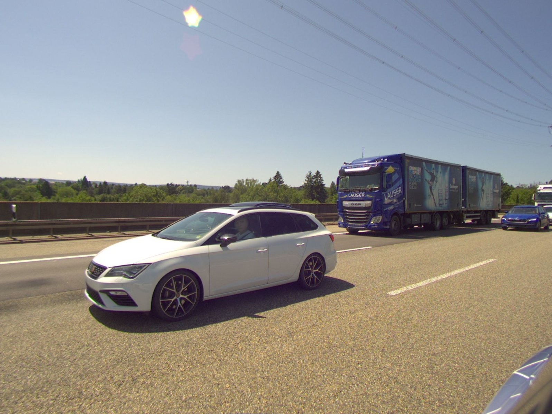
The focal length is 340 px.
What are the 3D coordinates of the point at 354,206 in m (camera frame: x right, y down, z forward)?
(3.75, -0.04, 16.89)

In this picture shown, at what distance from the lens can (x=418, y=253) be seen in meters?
10.7

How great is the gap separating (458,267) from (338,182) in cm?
986

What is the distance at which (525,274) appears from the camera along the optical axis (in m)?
7.69

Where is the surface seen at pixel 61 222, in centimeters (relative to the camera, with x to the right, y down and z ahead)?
(-842, 57, 1288)

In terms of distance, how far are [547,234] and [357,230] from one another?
30.1ft

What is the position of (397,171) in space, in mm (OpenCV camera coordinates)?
(5850, -1638, 17009)

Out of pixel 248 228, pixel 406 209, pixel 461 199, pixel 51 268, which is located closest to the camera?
pixel 248 228

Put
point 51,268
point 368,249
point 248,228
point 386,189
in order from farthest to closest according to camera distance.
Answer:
1. point 386,189
2. point 368,249
3. point 51,268
4. point 248,228

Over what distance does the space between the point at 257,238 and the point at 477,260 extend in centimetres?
708

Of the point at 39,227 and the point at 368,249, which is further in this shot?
the point at 39,227

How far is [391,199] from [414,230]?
4.29 metres

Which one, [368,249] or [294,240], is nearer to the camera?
[294,240]

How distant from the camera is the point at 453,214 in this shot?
71.4 ft

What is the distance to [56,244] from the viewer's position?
11439mm

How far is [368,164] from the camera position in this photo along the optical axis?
16559mm

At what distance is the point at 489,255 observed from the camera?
34.9 feet

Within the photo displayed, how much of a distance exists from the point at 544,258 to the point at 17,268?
13338 mm

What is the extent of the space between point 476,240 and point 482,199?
39.9 ft

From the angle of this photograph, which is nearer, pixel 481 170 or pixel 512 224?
pixel 512 224

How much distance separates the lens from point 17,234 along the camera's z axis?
1273cm

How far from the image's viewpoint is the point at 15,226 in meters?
11.8

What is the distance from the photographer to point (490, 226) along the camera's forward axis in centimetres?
2347
